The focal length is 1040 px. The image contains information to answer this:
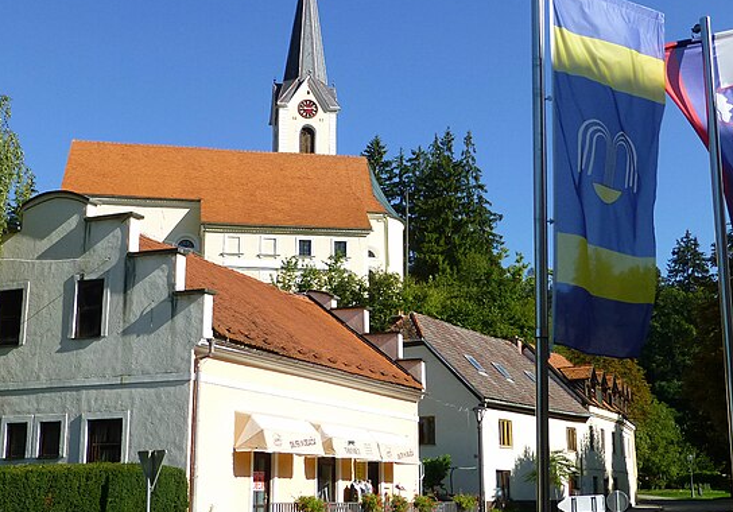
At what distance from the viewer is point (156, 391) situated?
2450cm

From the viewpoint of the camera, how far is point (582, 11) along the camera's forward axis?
1054 cm

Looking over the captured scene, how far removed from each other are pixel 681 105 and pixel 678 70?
15.6 inches

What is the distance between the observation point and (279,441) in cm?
2586

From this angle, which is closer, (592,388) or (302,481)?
(302,481)

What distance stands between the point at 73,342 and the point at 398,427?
1256cm

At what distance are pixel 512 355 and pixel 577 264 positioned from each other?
165ft

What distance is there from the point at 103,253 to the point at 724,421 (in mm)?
25807

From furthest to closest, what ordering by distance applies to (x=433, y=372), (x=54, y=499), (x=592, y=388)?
(x=592, y=388) → (x=433, y=372) → (x=54, y=499)

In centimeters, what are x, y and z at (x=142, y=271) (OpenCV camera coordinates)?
(-545, 38, 2539)

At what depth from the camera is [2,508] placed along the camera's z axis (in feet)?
64.9

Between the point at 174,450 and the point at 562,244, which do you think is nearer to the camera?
the point at 562,244

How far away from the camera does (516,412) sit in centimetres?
4985

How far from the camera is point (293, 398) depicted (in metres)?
27.8

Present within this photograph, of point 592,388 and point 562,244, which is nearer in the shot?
point 562,244

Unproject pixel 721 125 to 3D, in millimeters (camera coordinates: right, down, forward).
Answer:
(3898, -1427, 11385)

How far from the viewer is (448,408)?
46.8 m

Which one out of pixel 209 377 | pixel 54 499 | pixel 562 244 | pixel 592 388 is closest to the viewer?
pixel 562 244

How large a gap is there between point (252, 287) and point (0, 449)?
10227 mm

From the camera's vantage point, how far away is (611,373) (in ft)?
253

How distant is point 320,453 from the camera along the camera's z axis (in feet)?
90.3

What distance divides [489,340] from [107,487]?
3973 centimetres

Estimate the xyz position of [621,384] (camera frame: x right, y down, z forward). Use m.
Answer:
(17.99, 9.06, 73.28)
